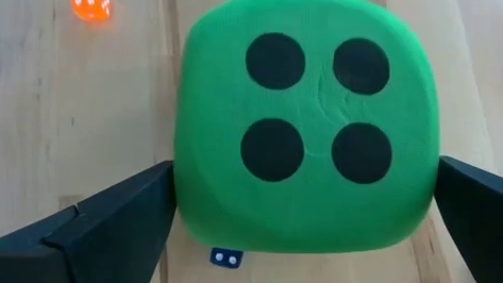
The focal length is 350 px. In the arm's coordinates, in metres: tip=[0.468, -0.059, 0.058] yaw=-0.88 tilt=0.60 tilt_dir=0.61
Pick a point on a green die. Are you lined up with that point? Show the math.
Green die: at (306, 149)
Spot straight below the gripper: (314, 177)
Error right in the picture ≈ -0.005 m
Error up in the picture ≈ 0.007 m
Picture right, in the arm's axes = (cos(yaw), sin(yaw)) = (cos(-0.88), sin(-0.88)) = (0.637, -0.771)
Picture up, in the arm's axes = (-sin(yaw), cos(yaw)) = (0.771, 0.637)
Move = error right * picture right + error up * picture up = -0.005 * (0.637, -0.771) + 0.007 * (0.771, 0.637) = (0.002, 0.008) m
New position = tip + move = (0.468, -0.059) + (0.002, 0.008) = (0.470, -0.051) m
Distance to move = sqrt(0.002^2 + 0.008^2) = 0.008 m
Lined up (within 0.02 m)? 0.008 < 0.02, so yes
